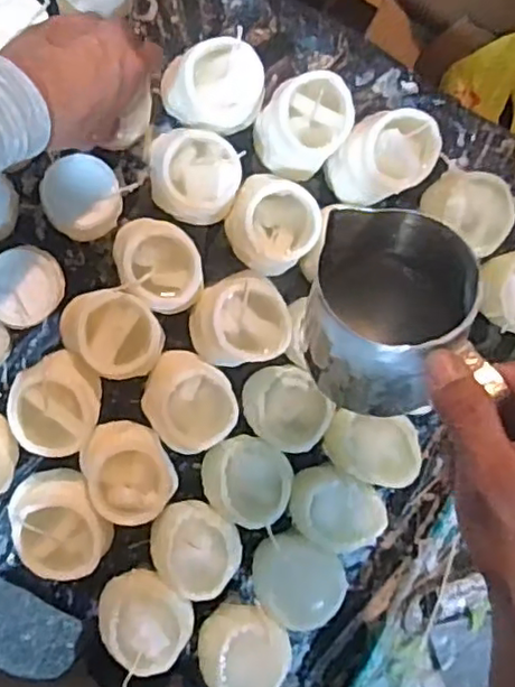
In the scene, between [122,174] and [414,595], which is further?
[414,595]

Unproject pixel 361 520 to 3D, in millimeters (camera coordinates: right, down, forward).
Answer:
(85, 149, 613)

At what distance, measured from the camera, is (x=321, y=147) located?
536 mm

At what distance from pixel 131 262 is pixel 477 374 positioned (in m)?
0.283

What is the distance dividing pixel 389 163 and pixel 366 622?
421 millimetres

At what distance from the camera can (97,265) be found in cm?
60.8

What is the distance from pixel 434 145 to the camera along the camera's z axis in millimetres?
550

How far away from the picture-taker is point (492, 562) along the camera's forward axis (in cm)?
34.1

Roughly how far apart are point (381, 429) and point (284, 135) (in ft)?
0.867

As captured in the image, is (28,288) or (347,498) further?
(347,498)

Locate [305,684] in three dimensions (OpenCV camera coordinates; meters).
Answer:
(0.039, 0.308, 0.661)

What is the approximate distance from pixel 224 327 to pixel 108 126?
0.581ft

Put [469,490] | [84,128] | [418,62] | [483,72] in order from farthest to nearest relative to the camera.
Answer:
1. [418,62]
2. [483,72]
3. [84,128]
4. [469,490]

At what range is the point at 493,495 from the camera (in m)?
0.322

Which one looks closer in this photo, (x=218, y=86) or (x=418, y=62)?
(x=218, y=86)

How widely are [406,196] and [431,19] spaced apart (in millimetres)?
618

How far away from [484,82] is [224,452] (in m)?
0.742

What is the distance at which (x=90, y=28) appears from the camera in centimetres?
41.2

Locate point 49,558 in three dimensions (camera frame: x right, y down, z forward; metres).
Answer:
(-0.160, 0.163, 0.521)

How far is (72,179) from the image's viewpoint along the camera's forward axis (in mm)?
494

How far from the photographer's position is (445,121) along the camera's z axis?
0.654m

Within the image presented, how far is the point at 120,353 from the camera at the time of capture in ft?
1.721

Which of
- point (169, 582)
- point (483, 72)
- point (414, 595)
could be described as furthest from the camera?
point (483, 72)
